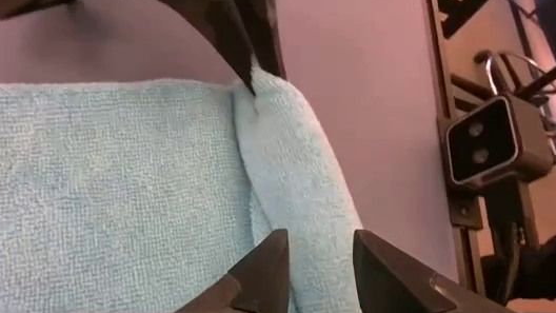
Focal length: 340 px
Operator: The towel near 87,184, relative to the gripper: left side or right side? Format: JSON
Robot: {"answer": "left"}
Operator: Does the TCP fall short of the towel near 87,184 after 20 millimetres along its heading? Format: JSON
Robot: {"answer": true}
